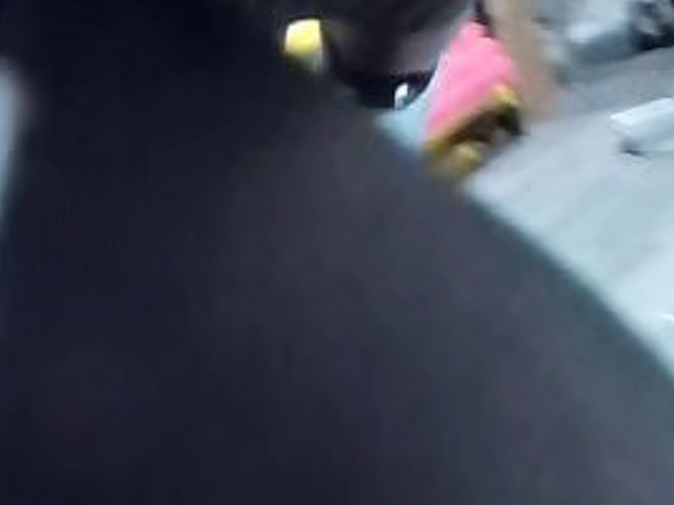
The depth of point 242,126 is 6.3 cm.
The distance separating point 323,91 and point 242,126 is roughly 0.9 cm.
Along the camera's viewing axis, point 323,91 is 7.0 cm out.
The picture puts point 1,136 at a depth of 5.5 cm.
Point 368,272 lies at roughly 6.6 cm from the camera.
